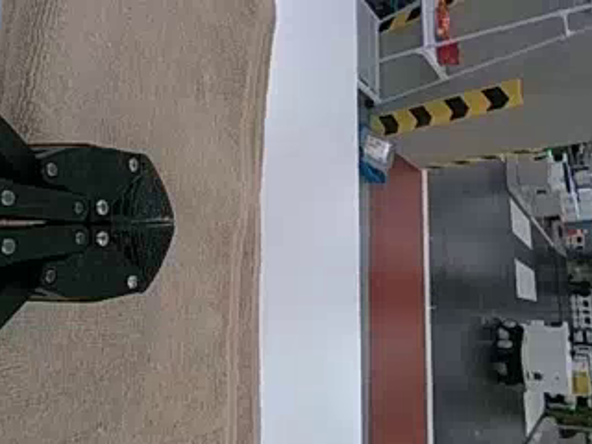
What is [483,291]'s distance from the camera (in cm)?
420.8

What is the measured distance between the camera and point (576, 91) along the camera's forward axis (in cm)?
178.9

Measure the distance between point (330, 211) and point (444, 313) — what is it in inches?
121.84

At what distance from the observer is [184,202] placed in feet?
0.865

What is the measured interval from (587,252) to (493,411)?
409.79 inches

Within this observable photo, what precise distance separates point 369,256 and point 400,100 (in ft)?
2.900

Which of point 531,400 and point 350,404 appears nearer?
point 350,404

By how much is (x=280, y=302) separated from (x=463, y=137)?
2317 millimetres

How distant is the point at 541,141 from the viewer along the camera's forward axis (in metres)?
2.326

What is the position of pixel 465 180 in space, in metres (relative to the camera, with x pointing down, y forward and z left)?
(-0.423, 4.021, -1.721)

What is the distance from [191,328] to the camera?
262 mm

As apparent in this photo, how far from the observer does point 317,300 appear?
39.1 cm

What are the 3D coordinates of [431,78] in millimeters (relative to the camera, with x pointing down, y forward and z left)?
(-764, 2109, -725)

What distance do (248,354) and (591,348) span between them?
14455 mm

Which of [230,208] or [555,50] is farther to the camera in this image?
[555,50]

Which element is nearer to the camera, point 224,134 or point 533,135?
point 224,134

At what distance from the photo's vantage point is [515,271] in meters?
5.811

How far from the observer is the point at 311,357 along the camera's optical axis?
37.4 centimetres

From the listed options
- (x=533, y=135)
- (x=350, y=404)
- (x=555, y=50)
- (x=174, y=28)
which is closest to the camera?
(x=174, y=28)

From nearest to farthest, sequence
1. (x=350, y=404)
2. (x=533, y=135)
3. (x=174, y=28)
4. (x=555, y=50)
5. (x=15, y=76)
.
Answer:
(x=15, y=76), (x=174, y=28), (x=350, y=404), (x=555, y=50), (x=533, y=135)

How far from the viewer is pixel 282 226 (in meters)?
0.362

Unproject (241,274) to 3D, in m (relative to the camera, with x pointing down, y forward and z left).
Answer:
(0.039, 0.296, 0.040)

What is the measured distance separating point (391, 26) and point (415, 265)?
1.543 m
